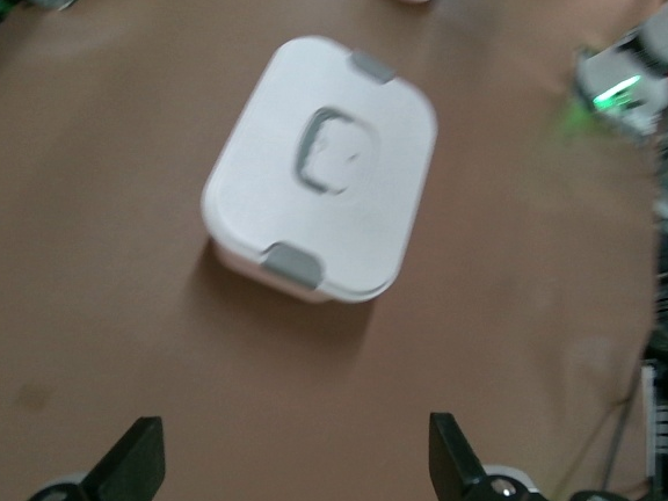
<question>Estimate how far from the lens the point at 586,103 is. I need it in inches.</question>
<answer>40.4 in</answer>
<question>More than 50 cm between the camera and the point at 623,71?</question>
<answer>yes</answer>
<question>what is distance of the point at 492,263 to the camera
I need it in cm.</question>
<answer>78.2 cm</answer>
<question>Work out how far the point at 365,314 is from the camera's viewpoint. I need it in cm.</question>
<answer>66.7 cm</answer>
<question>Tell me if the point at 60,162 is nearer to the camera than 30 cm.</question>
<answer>no</answer>
